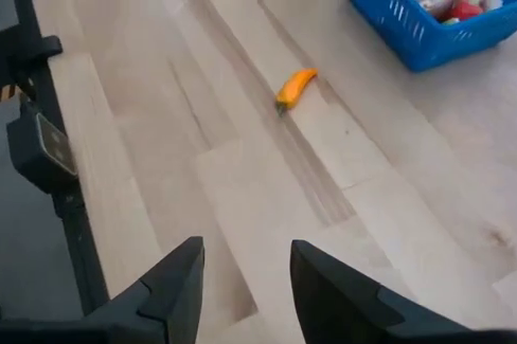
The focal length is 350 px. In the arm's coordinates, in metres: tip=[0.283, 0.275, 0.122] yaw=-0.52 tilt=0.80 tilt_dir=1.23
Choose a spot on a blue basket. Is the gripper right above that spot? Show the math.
Blue basket: pixel (429, 42)
Where the gripper would land: (269, 303)
Error right in the picture ≈ 0.137 m
Error up in the picture ≈ 0.193 m
Picture right, in the arm's axes = (cos(yaw), sin(yaw)) = (cos(-0.52), sin(-0.52)) = (0.868, -0.497)
Picture up, in the arm's axes = (-sin(yaw), cos(yaw)) = (0.497, 0.868)
Move = error right * picture right + error up * picture up = 0.137 * (0.868, -0.497) + 0.193 * (0.497, 0.868) = (0.215, 0.099) m
New position = tip + move = (0.283, 0.275) + (0.215, 0.099) = (0.498, 0.374) m
Length of the move = sqrt(0.215^2 + 0.099^2) = 0.237 m
Lined up (within 0.02 m)? 0.237 >= 0.02, so no
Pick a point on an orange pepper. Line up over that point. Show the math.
Orange pepper: pixel (290, 93)
Where the gripper would land: (269, 303)
Error right in the picture ≈ 0.027 m
Error up in the picture ≈ 0.168 m
Picture right, in the arm's axes = (cos(yaw), sin(yaw)) = (cos(-0.52), sin(-0.52)) = (0.868, -0.497)
Picture up, in the arm's axes = (-sin(yaw), cos(yaw)) = (0.497, 0.868)
Move = error right * picture right + error up * picture up = 0.027 * (0.868, -0.497) + 0.168 * (0.497, 0.868) = (0.107, 0.132) m
New position = tip + move = (0.283, 0.275) + (0.107, 0.132) = (0.390, 0.407) m
Length of the move = sqrt(0.107^2 + 0.132^2) = 0.170 m
Lined up already (within 0.02 m)? 0.170 >= 0.02, so no
